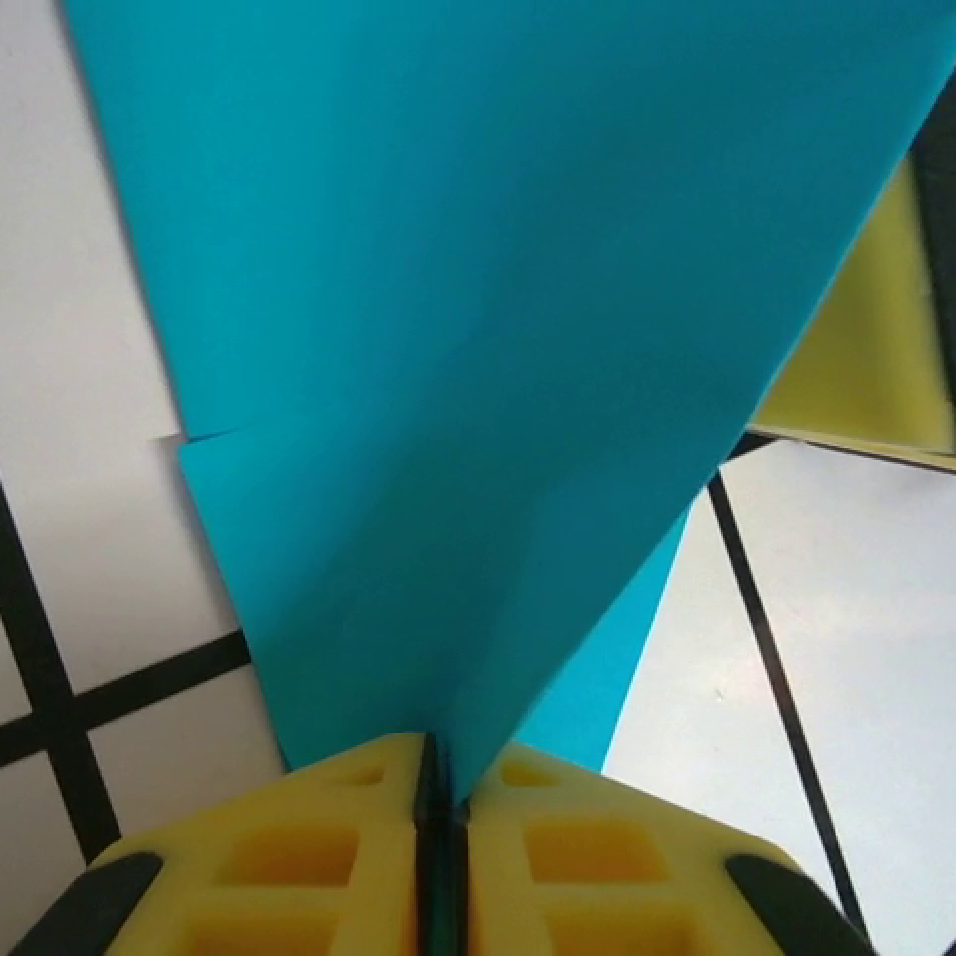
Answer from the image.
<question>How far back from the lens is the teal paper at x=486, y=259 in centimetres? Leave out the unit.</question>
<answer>10</answer>
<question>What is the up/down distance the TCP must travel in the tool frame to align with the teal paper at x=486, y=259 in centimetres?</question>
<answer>5 up</answer>
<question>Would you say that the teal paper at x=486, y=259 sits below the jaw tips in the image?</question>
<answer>no</answer>
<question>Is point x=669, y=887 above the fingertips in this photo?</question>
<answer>no</answer>
